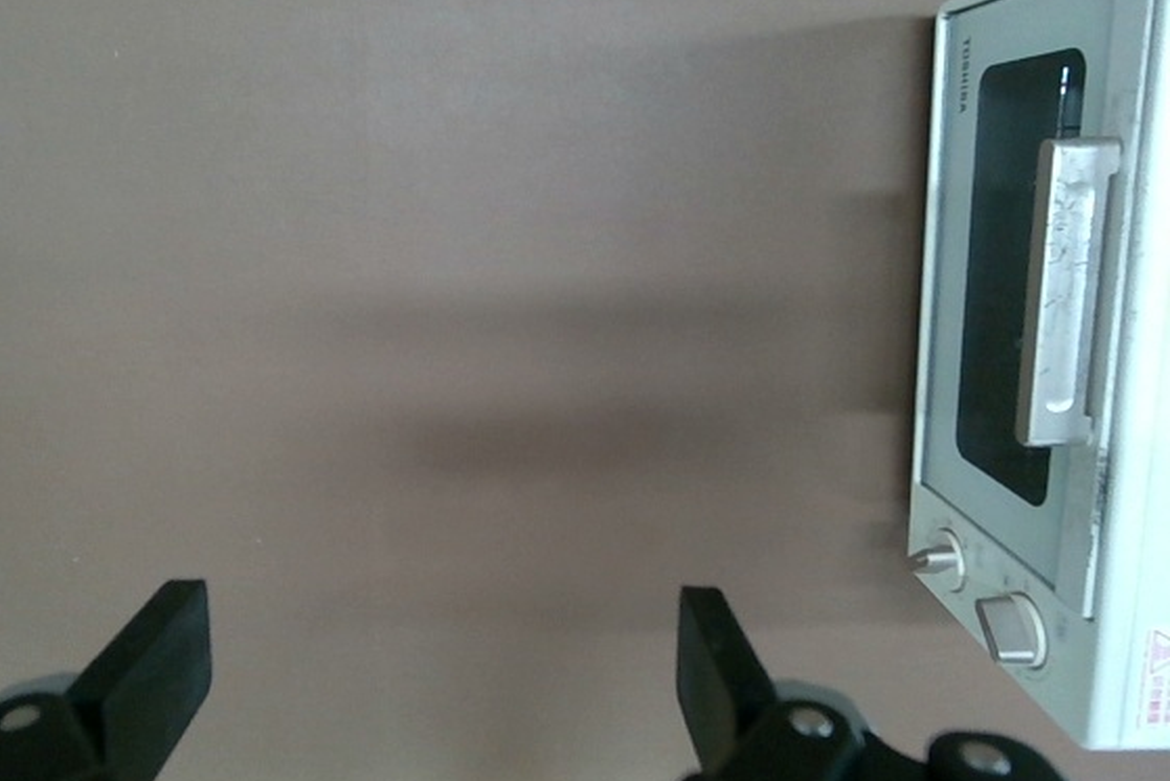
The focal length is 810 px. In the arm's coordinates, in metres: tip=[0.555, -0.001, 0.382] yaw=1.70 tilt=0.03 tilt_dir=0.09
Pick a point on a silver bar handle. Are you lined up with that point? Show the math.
Silver bar handle: pixel (1074, 170)
Spot straight below the gripper: (498, 295)
Gap right in the image ≈ 0.246 m
Gap up in the image ≈ 0.076 m
Image right, in the arm's axes = (cos(yaw), sin(yaw)) = (cos(1.70), sin(1.70)) = (-0.129, 0.992)
Image up, in the arm's axes = (-sin(yaw), cos(yaw)) = (-0.992, -0.129)
Move = gap right · image right + gap up · image up = 0.246 · (-0.129, 0.992) + 0.076 · (-0.992, -0.129) = (-0.107, 0.234) m
Goal = tip + move = (0.555, -0.001) + (-0.107, 0.234) = (0.448, 0.233) m
Distance to move = √((-0.107)² + 0.234²) = 0.257 m
Lined up (within 0.02 m)? 0.257 ≥ 0.02, so no
